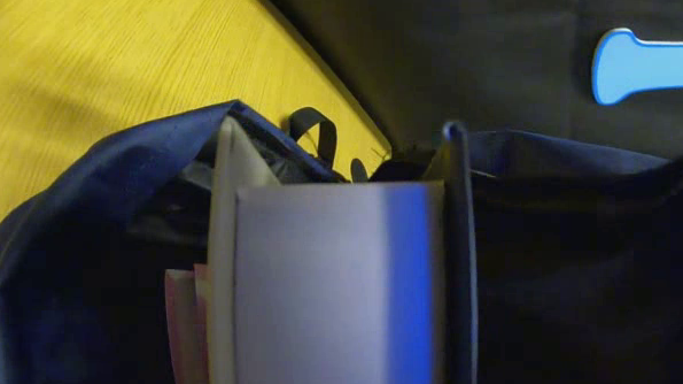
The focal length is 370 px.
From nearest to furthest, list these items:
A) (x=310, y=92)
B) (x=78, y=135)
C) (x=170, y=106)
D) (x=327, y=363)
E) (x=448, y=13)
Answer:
(x=327, y=363) → (x=78, y=135) → (x=170, y=106) → (x=448, y=13) → (x=310, y=92)

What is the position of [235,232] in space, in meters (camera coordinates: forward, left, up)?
(0.077, 0.023, -0.010)

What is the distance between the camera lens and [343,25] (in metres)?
0.354

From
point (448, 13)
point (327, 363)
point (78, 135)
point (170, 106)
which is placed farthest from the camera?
point (448, 13)

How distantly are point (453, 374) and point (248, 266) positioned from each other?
51mm

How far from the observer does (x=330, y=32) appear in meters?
0.372

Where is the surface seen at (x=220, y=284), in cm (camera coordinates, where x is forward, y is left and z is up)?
(7.0, 2.5, -2.1)

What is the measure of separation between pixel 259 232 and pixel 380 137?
0.530m

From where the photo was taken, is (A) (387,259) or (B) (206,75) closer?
(A) (387,259)

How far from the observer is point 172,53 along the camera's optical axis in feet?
0.753

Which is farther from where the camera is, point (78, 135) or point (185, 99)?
point (185, 99)

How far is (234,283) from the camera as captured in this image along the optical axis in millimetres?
74

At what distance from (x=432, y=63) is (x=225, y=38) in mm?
222

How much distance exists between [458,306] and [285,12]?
0.393 meters

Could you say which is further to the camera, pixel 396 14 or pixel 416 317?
pixel 396 14

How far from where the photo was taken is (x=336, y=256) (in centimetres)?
7.4

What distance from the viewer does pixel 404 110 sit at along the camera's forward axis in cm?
49.6

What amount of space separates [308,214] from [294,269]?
13 mm

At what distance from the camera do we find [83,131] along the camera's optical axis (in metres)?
0.165

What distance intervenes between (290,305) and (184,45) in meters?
0.253

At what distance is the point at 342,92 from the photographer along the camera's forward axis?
1.579 ft

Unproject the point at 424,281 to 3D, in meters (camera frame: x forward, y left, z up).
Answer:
(0.072, -0.017, -0.021)

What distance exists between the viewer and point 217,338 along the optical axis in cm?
6.6
